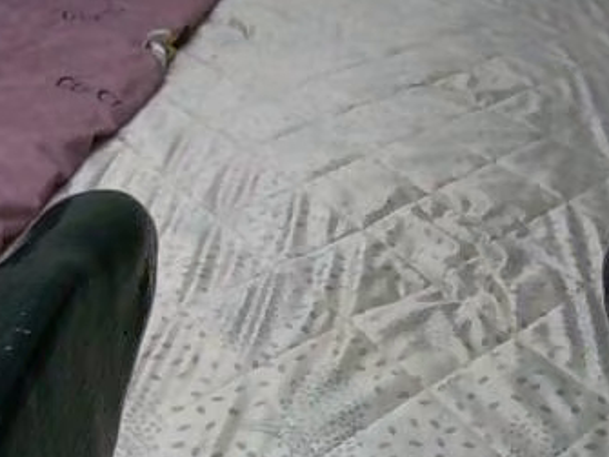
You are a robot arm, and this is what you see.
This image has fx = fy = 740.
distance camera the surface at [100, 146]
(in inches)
32.7 in or so.
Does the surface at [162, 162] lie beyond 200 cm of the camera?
Nope
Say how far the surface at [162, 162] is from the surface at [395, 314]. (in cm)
approx 32.9 cm
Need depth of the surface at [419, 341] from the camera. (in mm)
The camera is 584 mm from the surface at [419, 341].
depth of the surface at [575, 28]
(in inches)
I'd estimate 41.9 in.
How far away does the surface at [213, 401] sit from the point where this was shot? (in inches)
21.5 in or so.
